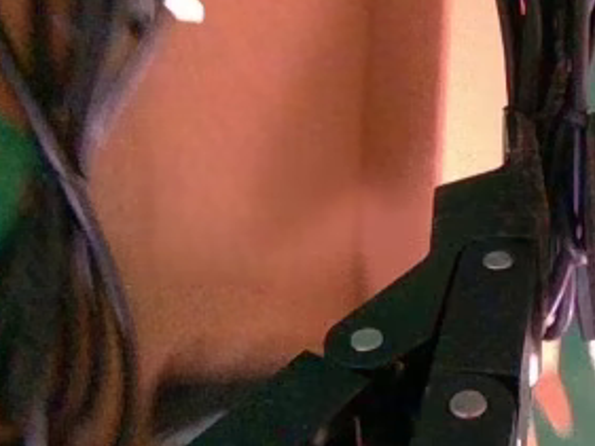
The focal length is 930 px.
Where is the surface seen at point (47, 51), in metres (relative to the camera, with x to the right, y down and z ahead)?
(-0.089, -0.064, 0.359)

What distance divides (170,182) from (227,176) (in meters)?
0.024

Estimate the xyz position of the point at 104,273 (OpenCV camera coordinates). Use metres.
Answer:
(-0.069, 0.018, 0.369)

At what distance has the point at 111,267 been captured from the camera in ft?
1.216

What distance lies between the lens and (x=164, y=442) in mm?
393

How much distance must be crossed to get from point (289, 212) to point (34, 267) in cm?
10.4

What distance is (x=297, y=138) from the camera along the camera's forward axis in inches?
16.19

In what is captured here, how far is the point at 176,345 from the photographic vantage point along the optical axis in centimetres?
39.3

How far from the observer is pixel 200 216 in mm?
394

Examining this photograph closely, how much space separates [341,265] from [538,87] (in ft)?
0.946

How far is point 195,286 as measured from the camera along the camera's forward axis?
0.395 metres

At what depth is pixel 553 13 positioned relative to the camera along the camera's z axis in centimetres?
13.8

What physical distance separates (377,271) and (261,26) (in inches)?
4.68

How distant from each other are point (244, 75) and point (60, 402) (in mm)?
144

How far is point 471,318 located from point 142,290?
295 millimetres

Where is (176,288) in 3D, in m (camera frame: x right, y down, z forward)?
(-0.045, 0.025, 0.392)

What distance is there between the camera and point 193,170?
0.391 m

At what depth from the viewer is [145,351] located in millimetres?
387
